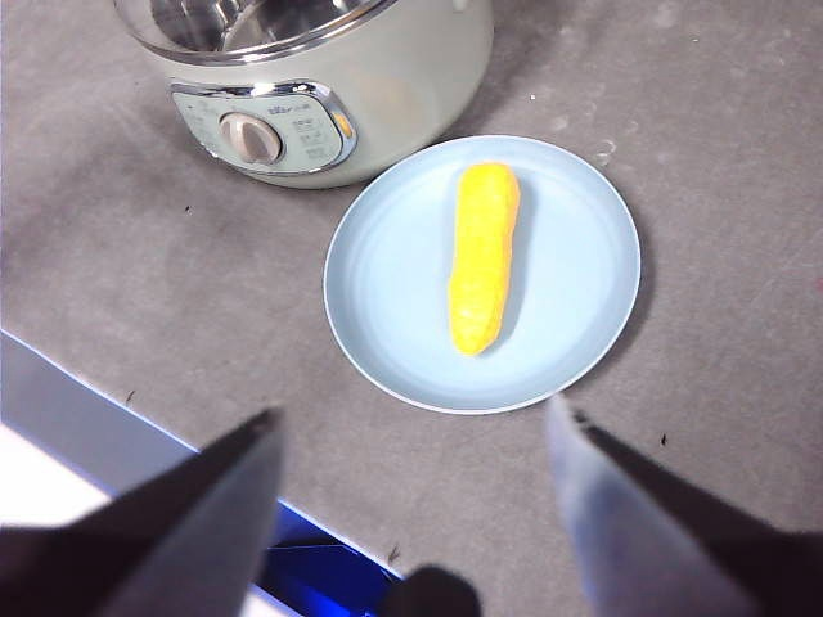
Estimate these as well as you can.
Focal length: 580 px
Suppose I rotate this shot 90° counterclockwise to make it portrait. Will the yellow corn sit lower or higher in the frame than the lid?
higher
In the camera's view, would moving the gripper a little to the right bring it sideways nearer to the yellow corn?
yes
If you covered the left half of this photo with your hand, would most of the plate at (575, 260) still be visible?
yes
